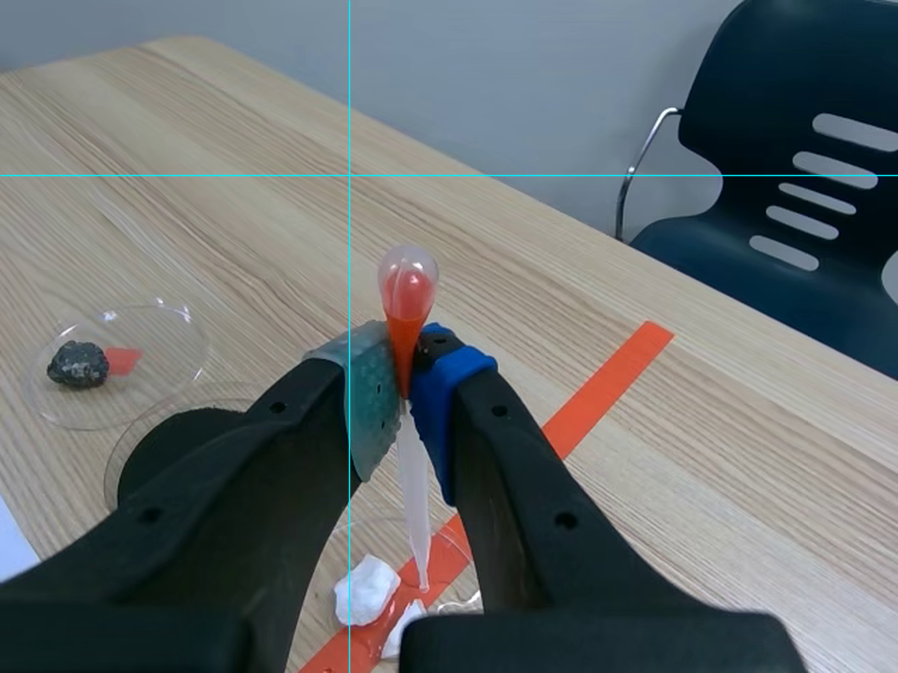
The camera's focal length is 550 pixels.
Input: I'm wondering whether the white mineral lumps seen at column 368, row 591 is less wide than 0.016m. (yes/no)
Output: no
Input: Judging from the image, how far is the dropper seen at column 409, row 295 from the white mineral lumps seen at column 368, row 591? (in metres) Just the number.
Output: 0.168
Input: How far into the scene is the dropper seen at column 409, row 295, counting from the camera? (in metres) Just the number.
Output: 0.093
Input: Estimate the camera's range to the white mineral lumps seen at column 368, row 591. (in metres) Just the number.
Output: 0.218
